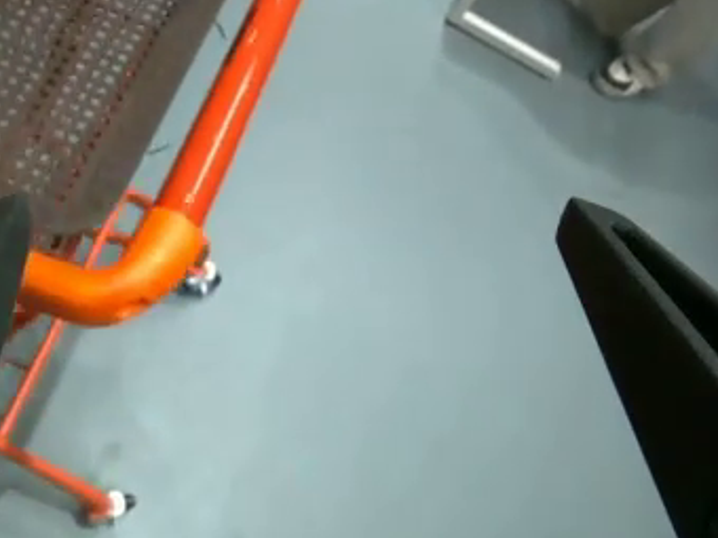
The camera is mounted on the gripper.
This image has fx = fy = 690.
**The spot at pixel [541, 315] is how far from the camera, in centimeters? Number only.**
169.4

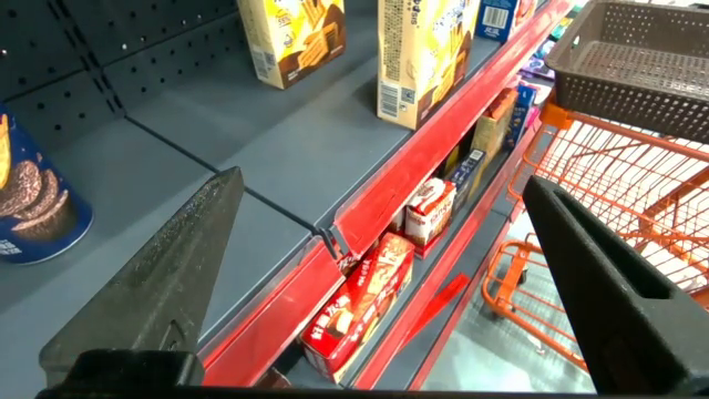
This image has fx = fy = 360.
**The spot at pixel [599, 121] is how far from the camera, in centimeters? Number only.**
59.9

